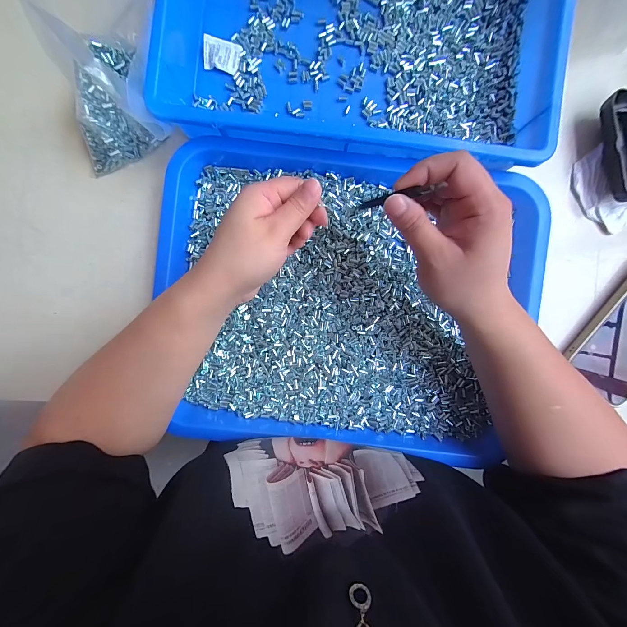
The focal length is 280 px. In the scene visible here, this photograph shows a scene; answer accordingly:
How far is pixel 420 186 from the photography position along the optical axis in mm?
182

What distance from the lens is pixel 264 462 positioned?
0.768 feet

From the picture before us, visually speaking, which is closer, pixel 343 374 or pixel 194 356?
pixel 194 356

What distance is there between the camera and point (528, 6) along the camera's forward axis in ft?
0.954

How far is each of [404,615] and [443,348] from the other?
0.213 m

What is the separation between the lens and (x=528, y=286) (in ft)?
0.936

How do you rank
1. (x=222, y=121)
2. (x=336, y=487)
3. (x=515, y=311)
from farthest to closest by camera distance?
(x=222, y=121) > (x=336, y=487) > (x=515, y=311)

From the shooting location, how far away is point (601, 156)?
0.307 meters

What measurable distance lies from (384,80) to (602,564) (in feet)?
1.434

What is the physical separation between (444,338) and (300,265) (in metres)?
0.172

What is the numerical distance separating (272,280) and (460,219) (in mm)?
180

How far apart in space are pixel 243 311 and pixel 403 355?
0.173m

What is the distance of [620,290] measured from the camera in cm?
30.7

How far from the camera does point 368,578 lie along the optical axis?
0.167 meters

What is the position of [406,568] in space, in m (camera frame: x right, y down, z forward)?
(0.057, 0.157, 0.173)

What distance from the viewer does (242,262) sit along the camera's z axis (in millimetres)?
197

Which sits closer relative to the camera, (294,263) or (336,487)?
(336,487)

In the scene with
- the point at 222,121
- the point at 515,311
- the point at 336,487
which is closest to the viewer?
the point at 515,311

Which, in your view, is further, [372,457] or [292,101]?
[292,101]

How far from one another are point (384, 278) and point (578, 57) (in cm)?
30.8

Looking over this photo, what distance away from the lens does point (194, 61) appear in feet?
0.987

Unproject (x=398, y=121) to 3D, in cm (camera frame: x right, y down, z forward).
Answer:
(9.1, -20.5, 30.1)

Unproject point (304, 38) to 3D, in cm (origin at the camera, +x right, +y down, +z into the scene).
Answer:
(-0.9, -29.4, 30.1)
